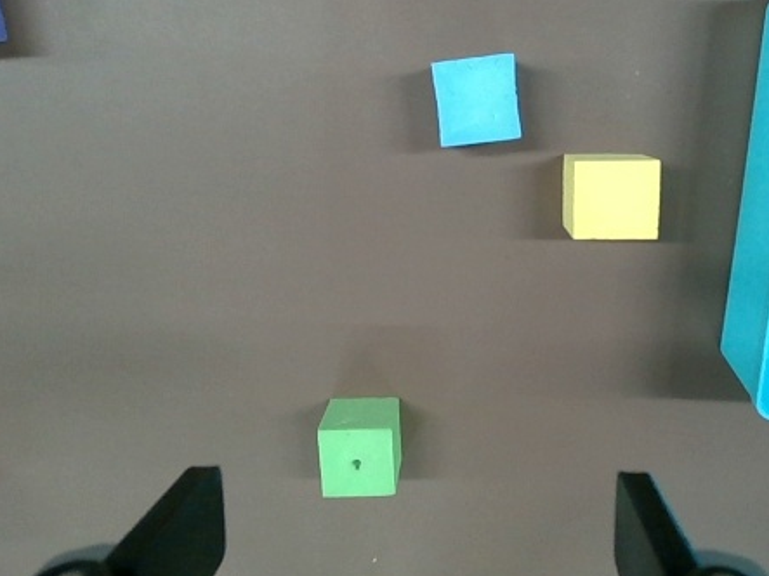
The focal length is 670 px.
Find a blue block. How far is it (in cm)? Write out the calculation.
Location: (474, 87)
Opposite edges: (472, 58), (482, 143)
Size in the image = √((482 − 472)² + (143 − 58)²) = 86 px
Physical size ≈ 6.0 cm
Depth = focal length × physical size ÷ size in the image = 670 × 6.0 ÷ 86 = 46.7 cm
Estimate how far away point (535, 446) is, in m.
0.604
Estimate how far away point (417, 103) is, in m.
0.540
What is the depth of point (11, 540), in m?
0.627
